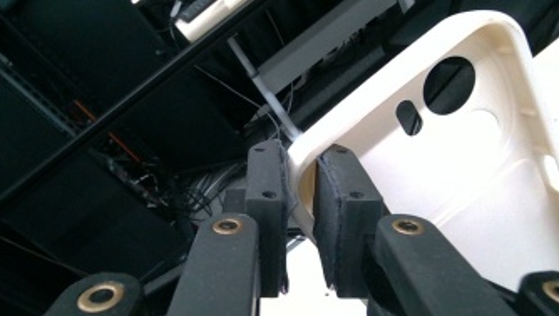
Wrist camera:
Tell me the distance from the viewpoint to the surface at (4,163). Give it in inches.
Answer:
41.3
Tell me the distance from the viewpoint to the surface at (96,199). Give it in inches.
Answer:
48.4
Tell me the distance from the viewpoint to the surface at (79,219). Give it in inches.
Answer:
47.0
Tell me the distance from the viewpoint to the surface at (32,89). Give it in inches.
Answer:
57.1
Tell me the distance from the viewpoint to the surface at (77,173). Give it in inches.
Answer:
46.6
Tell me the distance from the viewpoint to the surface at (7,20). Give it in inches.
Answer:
51.3
